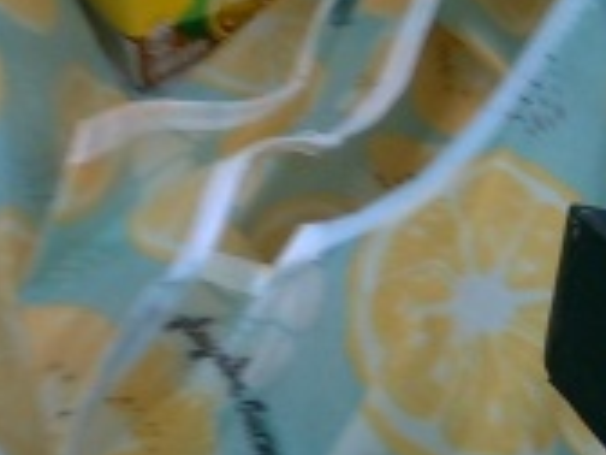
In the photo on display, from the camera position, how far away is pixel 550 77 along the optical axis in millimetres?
163

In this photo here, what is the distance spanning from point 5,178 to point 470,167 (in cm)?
8.8

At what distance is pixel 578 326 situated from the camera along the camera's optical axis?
0.318ft

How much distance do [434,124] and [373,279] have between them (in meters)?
0.085

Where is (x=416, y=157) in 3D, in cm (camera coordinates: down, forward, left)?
(-1.8, 20.9, -2.8)

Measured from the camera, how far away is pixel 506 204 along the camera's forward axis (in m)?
0.154

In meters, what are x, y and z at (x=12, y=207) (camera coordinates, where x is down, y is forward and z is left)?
(-0.004, 0.144, 0.056)

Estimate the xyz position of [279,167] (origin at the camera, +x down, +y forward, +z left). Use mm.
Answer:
(-12, 163, 5)

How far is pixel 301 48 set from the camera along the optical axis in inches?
8.71

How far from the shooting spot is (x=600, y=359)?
9.4 cm

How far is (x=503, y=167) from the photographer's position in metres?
0.155

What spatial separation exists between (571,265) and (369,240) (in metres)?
0.052

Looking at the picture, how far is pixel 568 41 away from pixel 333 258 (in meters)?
0.067

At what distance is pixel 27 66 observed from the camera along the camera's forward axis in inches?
6.29

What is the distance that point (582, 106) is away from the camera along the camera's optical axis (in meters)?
0.164

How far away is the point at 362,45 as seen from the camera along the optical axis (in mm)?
191
